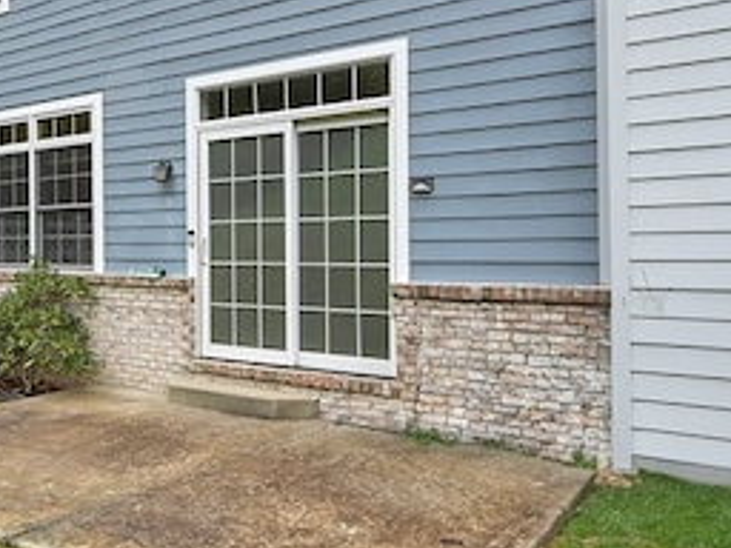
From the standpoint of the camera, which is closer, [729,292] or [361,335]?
[729,292]

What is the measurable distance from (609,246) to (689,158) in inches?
24.5

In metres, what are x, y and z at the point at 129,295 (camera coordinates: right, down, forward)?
(-2.22, 0.21, 6.74)

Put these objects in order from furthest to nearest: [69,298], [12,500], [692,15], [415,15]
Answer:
1. [69,298]
2. [415,15]
3. [692,15]
4. [12,500]

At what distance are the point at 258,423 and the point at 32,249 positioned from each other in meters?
3.62

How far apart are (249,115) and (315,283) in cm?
152

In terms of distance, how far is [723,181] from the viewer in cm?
461

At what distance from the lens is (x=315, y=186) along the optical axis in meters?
5.98

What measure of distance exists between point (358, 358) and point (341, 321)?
31cm

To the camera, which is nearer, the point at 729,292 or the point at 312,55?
the point at 729,292

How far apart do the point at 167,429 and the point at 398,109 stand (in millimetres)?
2836

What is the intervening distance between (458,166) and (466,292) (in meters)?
0.85

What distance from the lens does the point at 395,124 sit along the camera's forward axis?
219 inches

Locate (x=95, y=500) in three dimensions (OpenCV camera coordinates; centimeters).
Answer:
(-139, 117, 370)

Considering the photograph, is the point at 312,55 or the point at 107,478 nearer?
the point at 107,478

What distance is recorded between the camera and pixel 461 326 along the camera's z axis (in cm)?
539

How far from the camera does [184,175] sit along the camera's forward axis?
645 centimetres

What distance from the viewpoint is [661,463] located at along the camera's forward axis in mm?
4848

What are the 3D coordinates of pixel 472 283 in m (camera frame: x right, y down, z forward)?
(0.64, 0.05, 5.36)

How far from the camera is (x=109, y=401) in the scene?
6246mm

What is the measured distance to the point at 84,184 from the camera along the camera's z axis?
280 inches

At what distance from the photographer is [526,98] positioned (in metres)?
5.19

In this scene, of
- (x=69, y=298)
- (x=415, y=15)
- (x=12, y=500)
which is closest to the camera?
(x=12, y=500)
